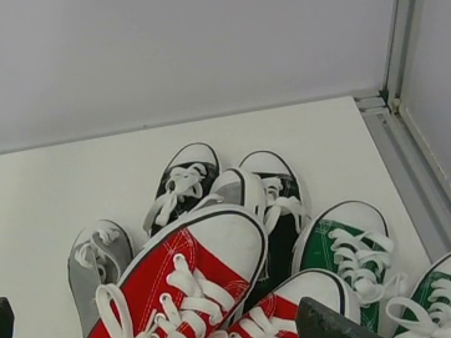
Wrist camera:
Question: A box must be placed so both the red shoe near (x=197, y=270) and the grey shoe near (x=100, y=257) are to its right in the image. Which one should it sit just beside, the grey shoe near (x=100, y=257) or the red shoe near (x=197, y=270)?
Answer: the grey shoe

Question: When pixel columns are numbered from the left, which object has the smaller column index, the red shoe near (x=197, y=270) or the grey shoe near (x=100, y=257)?
Answer: the grey shoe

